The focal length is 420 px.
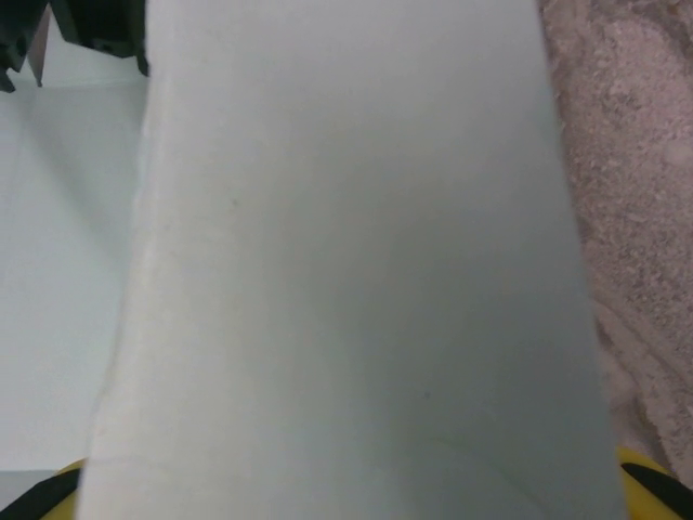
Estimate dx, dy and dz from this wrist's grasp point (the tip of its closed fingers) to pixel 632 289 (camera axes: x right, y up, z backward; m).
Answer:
(0.099, 0.025, -0.054)

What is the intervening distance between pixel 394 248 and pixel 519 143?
3.1cm

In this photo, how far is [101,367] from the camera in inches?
5.14

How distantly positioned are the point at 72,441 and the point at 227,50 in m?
0.121

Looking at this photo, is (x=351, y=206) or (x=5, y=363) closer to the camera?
(x=351, y=206)

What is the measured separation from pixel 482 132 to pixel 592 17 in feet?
0.512

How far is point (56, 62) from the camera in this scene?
0.172 metres

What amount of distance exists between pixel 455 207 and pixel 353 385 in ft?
0.110

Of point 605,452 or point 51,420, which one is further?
point 51,420

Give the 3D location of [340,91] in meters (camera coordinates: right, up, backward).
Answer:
(-0.001, 0.030, -0.075)

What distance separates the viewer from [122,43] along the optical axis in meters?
0.123

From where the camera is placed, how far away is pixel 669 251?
0.496ft

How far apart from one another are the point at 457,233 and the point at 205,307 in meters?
0.042

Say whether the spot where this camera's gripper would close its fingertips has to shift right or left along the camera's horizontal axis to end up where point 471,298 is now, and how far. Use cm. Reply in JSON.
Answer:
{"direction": "right", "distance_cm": 1.9}

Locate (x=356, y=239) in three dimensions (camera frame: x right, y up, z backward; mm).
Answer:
(1, 3, -68)

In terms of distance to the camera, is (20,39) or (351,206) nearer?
(351,206)

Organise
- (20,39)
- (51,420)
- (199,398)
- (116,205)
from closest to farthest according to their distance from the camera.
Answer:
1. (199,398)
2. (20,39)
3. (51,420)
4. (116,205)

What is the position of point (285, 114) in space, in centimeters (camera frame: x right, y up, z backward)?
(-1.1, 2.5, -7.2)

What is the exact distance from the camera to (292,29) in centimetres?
7.6

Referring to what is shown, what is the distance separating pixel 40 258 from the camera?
146 mm

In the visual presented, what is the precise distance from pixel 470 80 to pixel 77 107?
0.159 m

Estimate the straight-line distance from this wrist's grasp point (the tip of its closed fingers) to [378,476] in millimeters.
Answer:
34

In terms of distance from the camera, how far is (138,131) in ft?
0.528

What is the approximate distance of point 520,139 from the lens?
0.076 meters

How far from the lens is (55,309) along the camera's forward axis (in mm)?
138

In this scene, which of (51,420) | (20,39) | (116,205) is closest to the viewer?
(20,39)

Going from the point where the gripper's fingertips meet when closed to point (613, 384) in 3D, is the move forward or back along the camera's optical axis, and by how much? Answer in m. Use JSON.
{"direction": "forward", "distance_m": 0.045}
